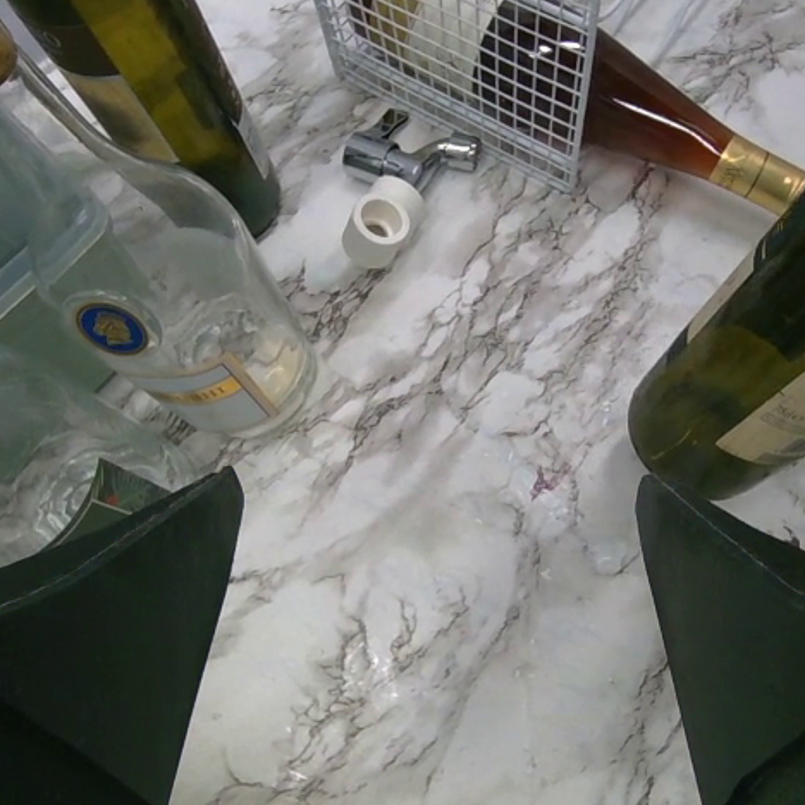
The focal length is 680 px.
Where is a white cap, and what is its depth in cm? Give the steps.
Position in the image: (387, 215)
Endpoints: (351, 260), (411, 187)
Apparent size = √((411 - 351)² + (260 - 187)²) = 94 px
Physical size ≈ 5.8 cm
Depth = focal length × physical size / apparent size = 680 × 5.8 / 94 = 42.0 cm
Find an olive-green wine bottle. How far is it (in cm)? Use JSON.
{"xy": [131, 45], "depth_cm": 30.6}
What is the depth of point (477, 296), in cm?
42.2
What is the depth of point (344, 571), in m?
0.366
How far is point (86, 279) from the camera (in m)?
0.254
